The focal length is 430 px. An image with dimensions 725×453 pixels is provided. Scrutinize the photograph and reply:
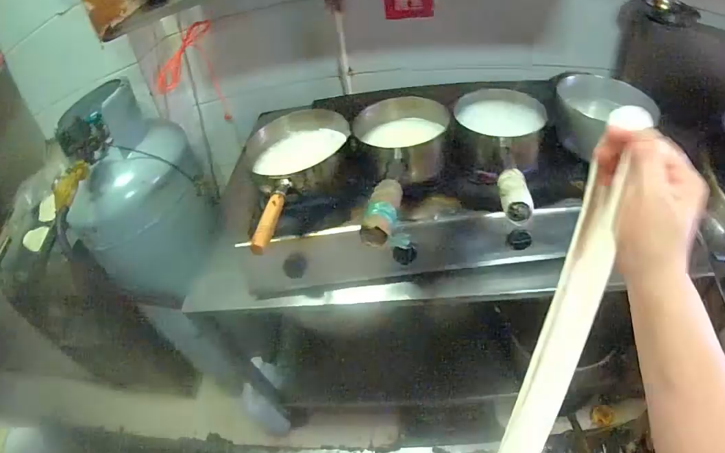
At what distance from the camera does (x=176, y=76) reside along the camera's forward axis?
3.971 ft

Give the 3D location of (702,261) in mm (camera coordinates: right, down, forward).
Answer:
(786, 54, 757)

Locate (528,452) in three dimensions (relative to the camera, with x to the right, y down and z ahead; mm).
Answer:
(134, 190, 299)

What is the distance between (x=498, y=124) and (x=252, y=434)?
1264 millimetres

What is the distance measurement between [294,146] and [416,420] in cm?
94.6

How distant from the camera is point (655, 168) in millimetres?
243

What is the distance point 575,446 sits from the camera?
3.629ft

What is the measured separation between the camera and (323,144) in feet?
2.732

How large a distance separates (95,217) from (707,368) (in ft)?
3.704

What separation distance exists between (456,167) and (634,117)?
1.706 feet

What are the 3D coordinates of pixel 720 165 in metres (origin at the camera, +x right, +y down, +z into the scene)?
(0.912, -0.207, 0.812)

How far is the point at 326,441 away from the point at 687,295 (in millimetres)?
1362

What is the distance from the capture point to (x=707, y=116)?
855 millimetres

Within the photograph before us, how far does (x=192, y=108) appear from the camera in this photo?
50.58 inches

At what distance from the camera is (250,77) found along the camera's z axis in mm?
1334

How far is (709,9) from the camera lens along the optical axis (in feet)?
2.676

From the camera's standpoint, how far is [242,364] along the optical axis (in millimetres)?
1223
